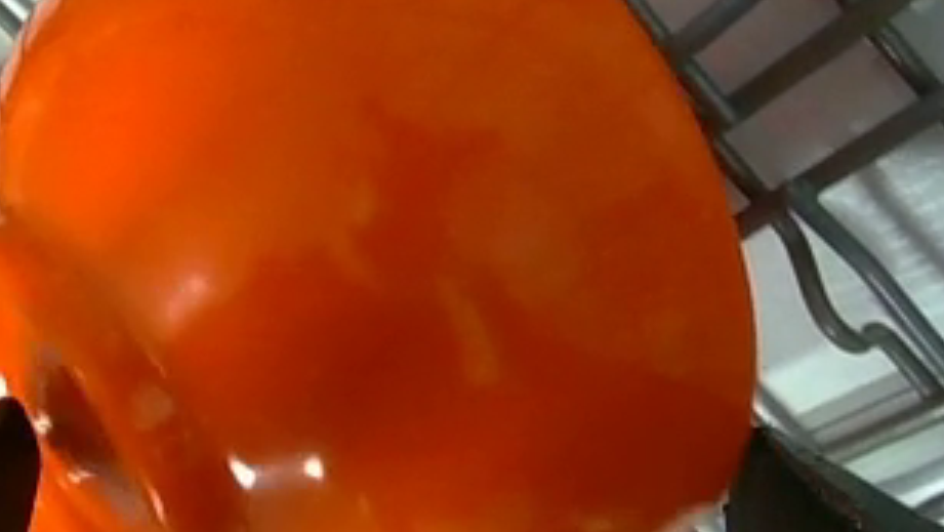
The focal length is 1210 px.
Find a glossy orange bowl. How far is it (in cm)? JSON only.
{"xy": [345, 275], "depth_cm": 12.4}
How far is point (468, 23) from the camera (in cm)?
12.4
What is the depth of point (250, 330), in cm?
12.5
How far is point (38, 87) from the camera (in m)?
0.138
